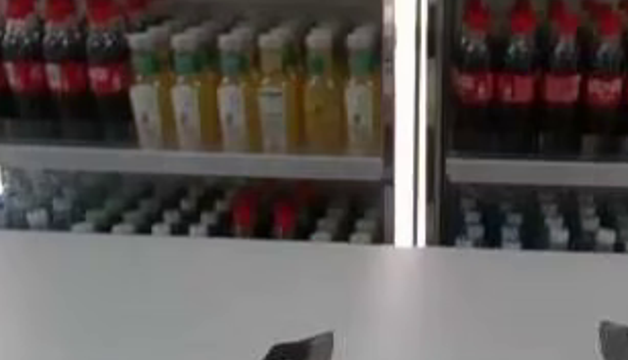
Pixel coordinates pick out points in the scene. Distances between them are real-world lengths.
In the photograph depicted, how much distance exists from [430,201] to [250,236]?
1.112 feet

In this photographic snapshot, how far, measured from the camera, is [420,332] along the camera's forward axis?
0.470 m

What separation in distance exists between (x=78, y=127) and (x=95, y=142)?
35mm

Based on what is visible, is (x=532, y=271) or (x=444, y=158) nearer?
(x=532, y=271)

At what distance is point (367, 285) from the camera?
1.784ft

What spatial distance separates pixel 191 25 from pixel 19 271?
2.510 feet

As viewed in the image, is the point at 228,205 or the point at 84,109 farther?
the point at 228,205

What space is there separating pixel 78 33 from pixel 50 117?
0.157 metres

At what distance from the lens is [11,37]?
4.027 feet

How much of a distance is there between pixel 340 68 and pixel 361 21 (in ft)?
0.700

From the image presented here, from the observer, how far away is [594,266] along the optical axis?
547 millimetres

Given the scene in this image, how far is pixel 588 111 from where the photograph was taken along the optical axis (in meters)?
1.040

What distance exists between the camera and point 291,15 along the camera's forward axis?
4.528 feet

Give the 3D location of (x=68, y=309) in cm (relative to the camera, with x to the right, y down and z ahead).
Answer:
(-17.5, 9.6, 54.0)

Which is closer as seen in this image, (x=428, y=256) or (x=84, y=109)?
(x=428, y=256)

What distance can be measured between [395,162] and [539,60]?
29.8 centimetres

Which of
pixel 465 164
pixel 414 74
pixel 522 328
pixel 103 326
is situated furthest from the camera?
pixel 465 164

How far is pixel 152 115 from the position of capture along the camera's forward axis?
1208 millimetres

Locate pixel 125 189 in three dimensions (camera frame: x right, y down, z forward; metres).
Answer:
(-0.371, 0.020, 1.494)

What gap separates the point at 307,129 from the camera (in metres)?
1.164

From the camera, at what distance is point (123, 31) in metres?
1.215

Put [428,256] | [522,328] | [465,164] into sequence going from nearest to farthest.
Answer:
[522,328], [428,256], [465,164]

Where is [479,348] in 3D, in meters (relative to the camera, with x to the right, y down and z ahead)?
(0.112, 0.114, 0.444)
